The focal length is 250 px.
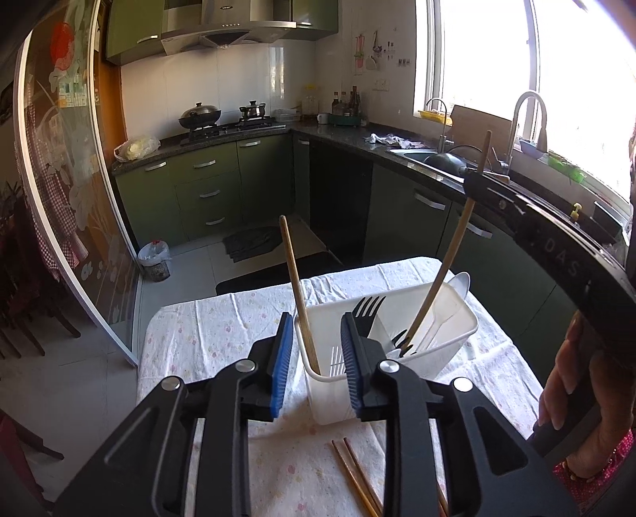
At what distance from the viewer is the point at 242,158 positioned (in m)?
1.530

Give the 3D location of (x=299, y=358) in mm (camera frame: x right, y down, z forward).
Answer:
(-22, 134, 317)

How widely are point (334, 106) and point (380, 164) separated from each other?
3.456 ft

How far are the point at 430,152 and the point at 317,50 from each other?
1.661m

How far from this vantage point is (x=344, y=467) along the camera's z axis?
197 mm

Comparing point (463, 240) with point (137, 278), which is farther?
point (137, 278)

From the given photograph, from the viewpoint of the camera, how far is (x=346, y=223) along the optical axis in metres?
1.311

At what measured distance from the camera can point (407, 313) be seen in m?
0.215

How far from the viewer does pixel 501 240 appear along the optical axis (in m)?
0.527

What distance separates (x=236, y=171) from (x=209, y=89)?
864mm

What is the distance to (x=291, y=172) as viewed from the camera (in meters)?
1.773

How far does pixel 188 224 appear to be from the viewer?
1602 mm

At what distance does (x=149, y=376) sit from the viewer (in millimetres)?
271

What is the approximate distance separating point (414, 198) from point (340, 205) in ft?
1.826

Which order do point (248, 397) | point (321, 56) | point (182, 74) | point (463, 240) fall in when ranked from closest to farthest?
point (248, 397) < point (463, 240) < point (182, 74) < point (321, 56)

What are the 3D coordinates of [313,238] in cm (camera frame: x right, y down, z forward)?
(-2.2, -16.3, 181.8)

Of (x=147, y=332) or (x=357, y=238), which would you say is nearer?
(x=147, y=332)
